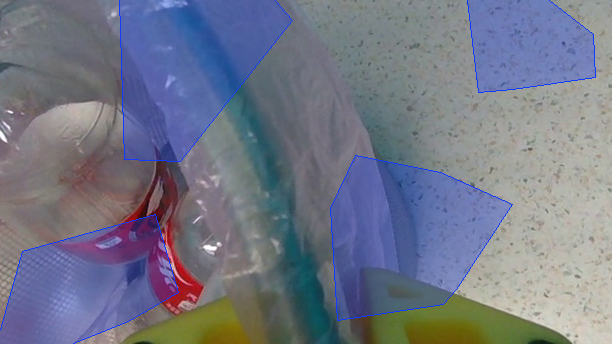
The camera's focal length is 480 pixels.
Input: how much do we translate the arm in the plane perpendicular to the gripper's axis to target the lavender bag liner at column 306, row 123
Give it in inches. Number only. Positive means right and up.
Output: [-0.2, +1.5]
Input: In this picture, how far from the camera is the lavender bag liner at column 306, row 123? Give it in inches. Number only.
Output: 3.0
